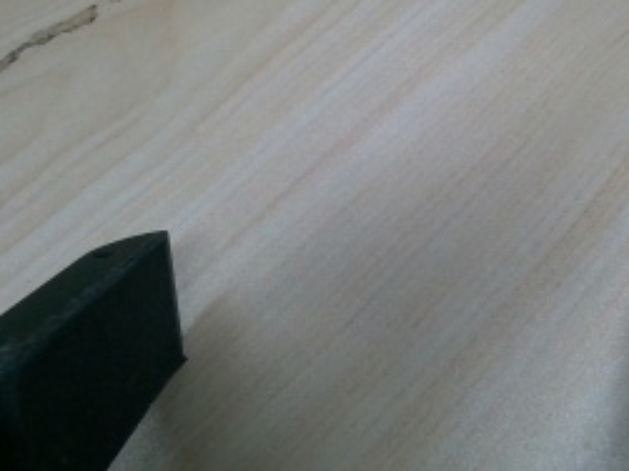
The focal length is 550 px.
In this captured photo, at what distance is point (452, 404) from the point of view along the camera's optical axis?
3.65 inches

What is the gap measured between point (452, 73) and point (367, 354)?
67 mm

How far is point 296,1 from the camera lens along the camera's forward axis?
0.451 feet

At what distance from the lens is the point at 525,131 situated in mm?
113

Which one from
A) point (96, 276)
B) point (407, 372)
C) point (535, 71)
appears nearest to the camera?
point (96, 276)

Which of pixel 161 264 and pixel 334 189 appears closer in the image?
pixel 161 264

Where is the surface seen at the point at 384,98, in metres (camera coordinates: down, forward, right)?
(-0.031, 0.122, 0.016)

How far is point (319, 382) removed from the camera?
98mm

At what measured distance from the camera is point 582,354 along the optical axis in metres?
0.093

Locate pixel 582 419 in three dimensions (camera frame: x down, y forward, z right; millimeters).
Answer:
(32, 88, 46)

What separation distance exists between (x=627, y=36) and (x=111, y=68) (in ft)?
0.408

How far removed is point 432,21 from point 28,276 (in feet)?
0.343

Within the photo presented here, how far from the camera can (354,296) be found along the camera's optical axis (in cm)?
10.3

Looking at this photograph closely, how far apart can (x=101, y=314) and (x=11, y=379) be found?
0.046 ft

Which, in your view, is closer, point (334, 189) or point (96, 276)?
point (96, 276)

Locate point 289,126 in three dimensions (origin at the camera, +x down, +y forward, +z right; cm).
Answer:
(-2.4, 12.1, -0.5)

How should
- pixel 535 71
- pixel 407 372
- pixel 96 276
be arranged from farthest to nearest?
pixel 535 71, pixel 407 372, pixel 96 276

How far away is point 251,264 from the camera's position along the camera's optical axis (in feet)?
0.357

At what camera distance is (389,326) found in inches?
3.93

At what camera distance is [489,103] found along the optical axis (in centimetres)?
11.7

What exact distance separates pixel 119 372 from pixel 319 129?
0.066 metres

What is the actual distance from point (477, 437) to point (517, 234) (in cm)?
3.9
